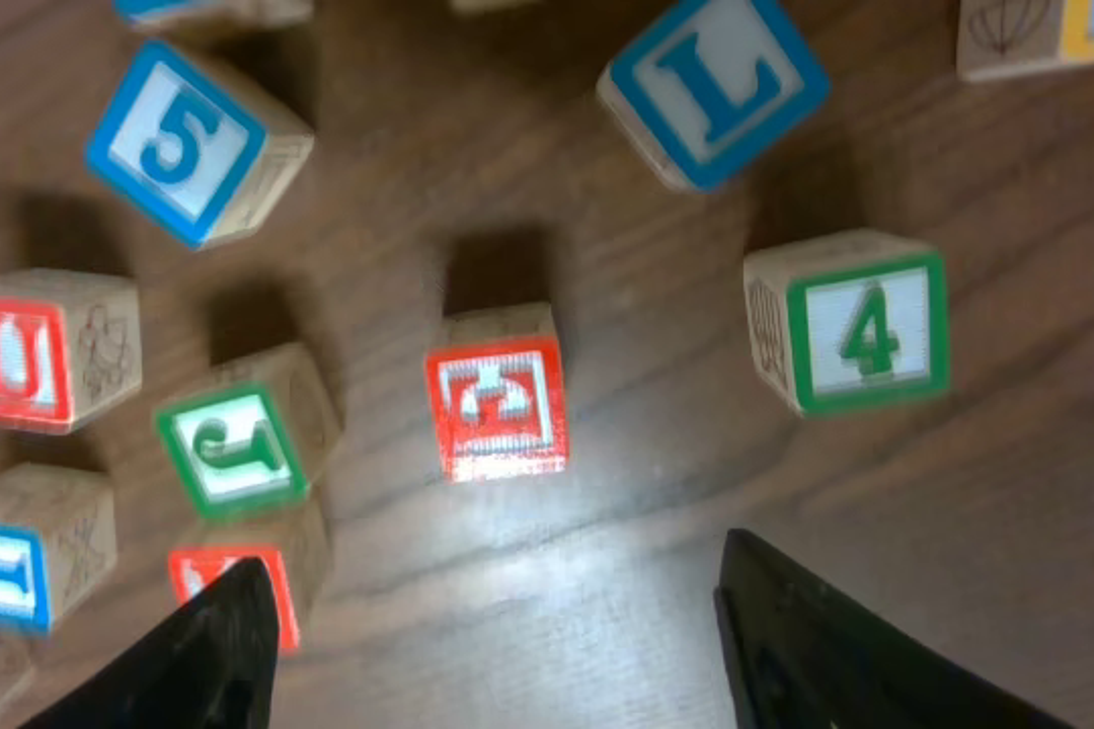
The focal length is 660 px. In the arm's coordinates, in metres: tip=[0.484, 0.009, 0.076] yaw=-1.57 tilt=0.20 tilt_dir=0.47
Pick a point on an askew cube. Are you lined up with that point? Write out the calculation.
Askew cube: pixel (495, 383)
Going straight down, the gripper lands at: (500, 458)
Gap right in the picture ≈ -0.002 m
Gap up in the picture ≈ 0.017 m
Picture right, in the arm's axes = (cos(yaw), sin(yaw)) = (cos(-1.57), sin(-1.57)) = (0.001, -1.000)
Picture up, in the arm's axes = (-sin(yaw), cos(yaw)) = (1.000, 0.001)
Move = gap right × picture right + gap up × picture up = -0.002 × (0.001, -1.000) + 0.017 × (1.000, 0.001) = (0.017, 0.002) m
New position = tip + move = (0.484, 0.009) + (0.017, 0.002) = (0.501, 0.011) m
Length of the move = √(0.017² + 0.002²) = 0.017 m
Lined up (within 0.02 m)? 0.017 < 0.02, so yes
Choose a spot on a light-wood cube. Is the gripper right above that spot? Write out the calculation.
Light-wood cube: pixel (23, 543)
Going straight down, the gripper lands at: (500, 458)
Gap right in the picture ≈ -0.123 m
Gap up in the picture ≈ -0.030 m
Picture right, in the arm's axes = (cos(yaw), sin(yaw)) = (cos(-1.57), sin(-1.57)) = (0.001, -1.000)
Picture up, in the arm's axes = (-sin(yaw), cos(yaw)) = (1.000, 0.001)
Move = gap right × picture right + gap up × picture up = -0.123 × (0.001, -1.000) + (-0.030) × (1.000, 0.001) = (-0.030, 0.123) m
New position = tip + move = (0.484, 0.009) + (-0.030, 0.123) = (0.454, 0.132) m
Length of the move = √((-0.030)² + 0.123²) = 0.127 m
Lined up (within 0.02 m)? 0.127 ≥ 0.02, so no
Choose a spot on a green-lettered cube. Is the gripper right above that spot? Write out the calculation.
Green-lettered cube: pixel (252, 428)
Going straight down, the gripper lands at: (500, 458)
Gap right in the picture ≈ -0.058 m
Gap up in the picture ≈ 0.005 m
Picture right, in the arm's axes = (cos(yaw), sin(yaw)) = (cos(-1.57), sin(-1.57)) = (0.001, -1.000)
Picture up, in the arm's axes = (-sin(yaw), cos(yaw)) = (1.000, 0.001)
Move = gap right × picture right + gap up × picture up = -0.058 × (0.001, -1.000) + 0.005 × (1.000, 0.001) = (0.005, 0.058) m
New position = tip + move = (0.484, 0.009) + (0.005, 0.058) = (0.489, 0.067) m
Length of the move = √(0.005² + 0.058²) = 0.058 m
Lined up (within 0.02 m)? 0.058 ≥ 0.02, so no
